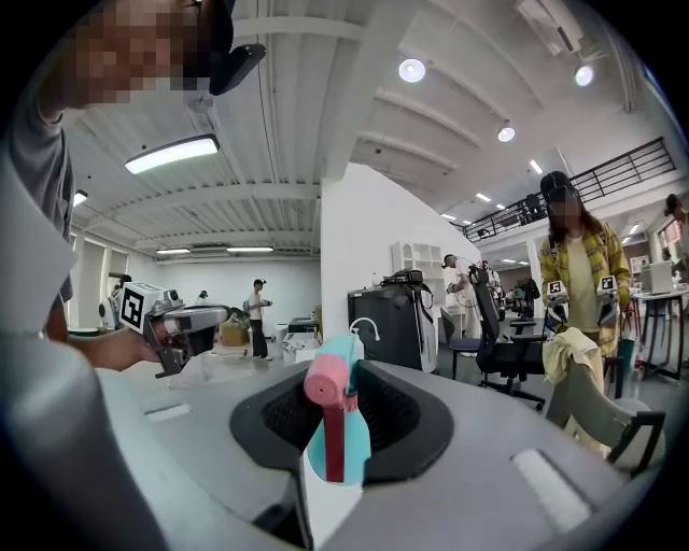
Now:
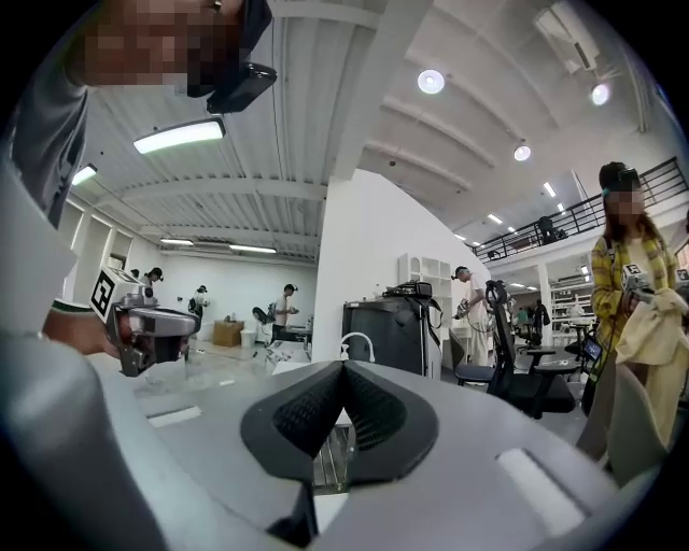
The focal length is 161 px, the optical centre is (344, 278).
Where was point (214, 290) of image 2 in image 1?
[214, 293]
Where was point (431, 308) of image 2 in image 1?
[422, 292]
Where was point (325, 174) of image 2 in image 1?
[317, 174]
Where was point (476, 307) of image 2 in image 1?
[466, 286]
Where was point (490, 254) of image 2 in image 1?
[480, 233]
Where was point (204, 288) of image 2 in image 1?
[205, 293]
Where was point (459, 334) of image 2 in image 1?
[451, 311]
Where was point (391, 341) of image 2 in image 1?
[391, 323]
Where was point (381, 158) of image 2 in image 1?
[367, 146]
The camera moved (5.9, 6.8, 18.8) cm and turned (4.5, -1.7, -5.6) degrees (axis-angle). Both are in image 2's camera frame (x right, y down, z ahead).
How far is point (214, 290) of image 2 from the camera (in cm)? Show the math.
Same point in image 1: (214, 293)
Lens distortion: too large to triangulate
Depth ≈ 400.2 cm
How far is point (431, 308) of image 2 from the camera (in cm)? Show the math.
Same point in image 1: (422, 292)
Lens distortion: small
Corrected for the turn = (422, 292) rotated by (-4.5, 1.7, 5.6) degrees = (427, 313)
Parallax in y = 313 - 308 = 5 px, too small to triangulate
Depth ≈ 113.1 cm
